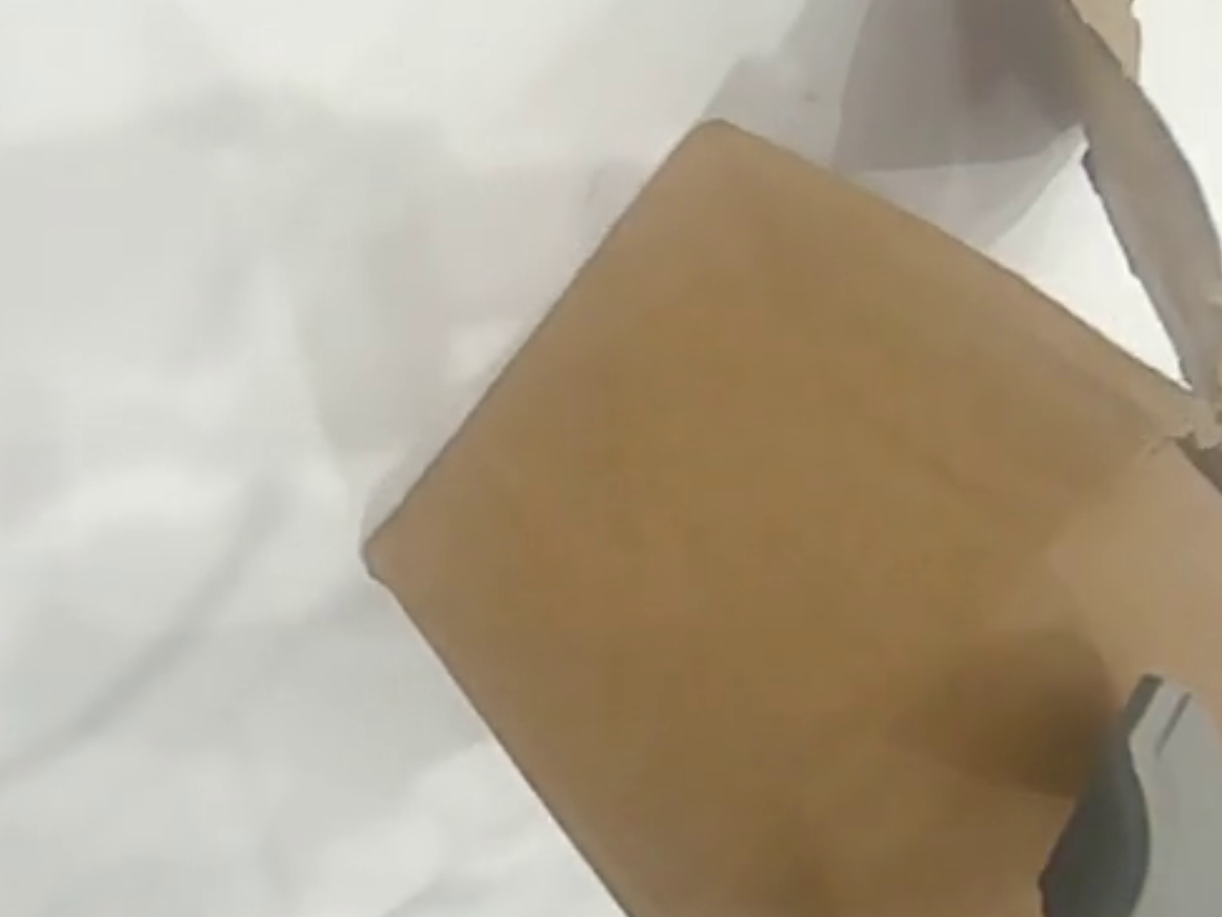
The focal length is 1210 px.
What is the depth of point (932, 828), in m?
0.137
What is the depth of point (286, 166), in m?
0.141
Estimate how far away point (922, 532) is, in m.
0.137
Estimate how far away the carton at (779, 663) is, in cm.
14.1
